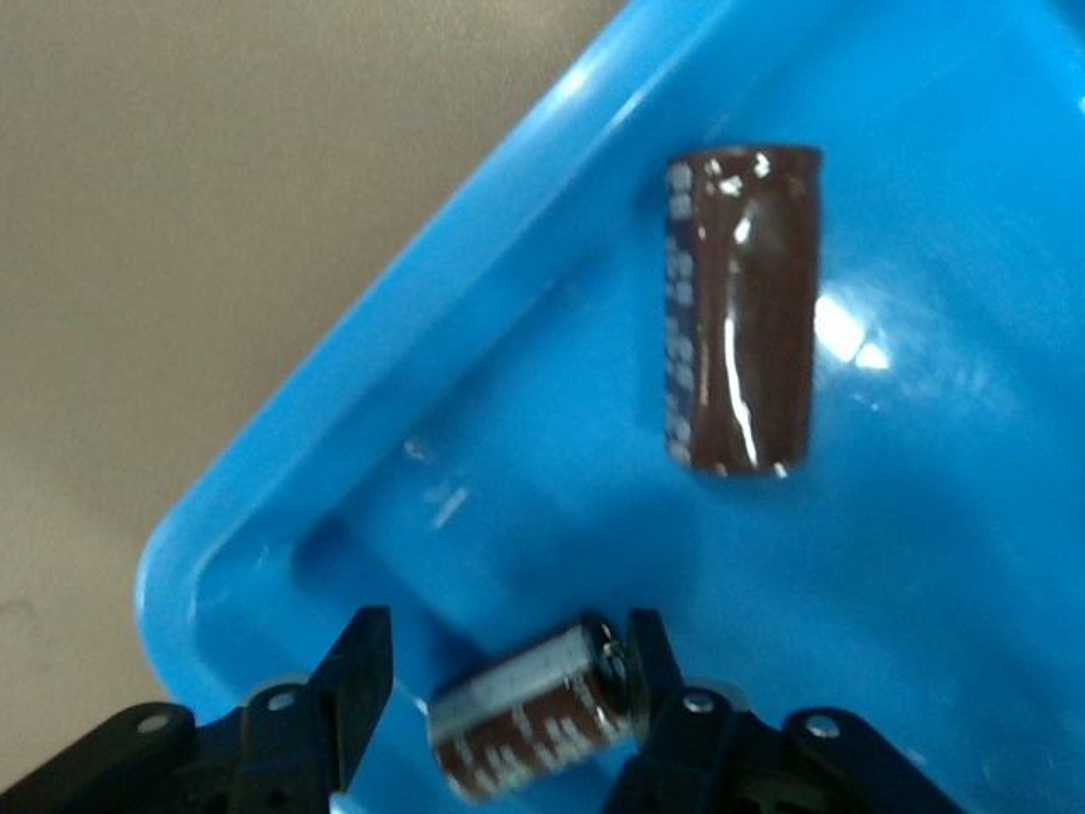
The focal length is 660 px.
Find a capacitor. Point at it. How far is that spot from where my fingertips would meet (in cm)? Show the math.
Where the fingertips would meet: at (506, 662), depth ≈ 16.4 cm
Capacitor: at (545, 708), depth ≈ 14.7 cm
Forward = object depth - fingertip depth = 14.7 - 16.4 = -1.7 cm
Right of the fingertips ≈ 1.0 cm
Down from the fingertips ≈ 0.4 cm
Straight-line distance = √(forward² + right² + down²) = √((-1.7)² + 1.0² + 0.4²) = 2.0 cm
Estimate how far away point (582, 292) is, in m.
0.146
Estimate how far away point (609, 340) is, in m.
0.149
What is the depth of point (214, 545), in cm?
13.4
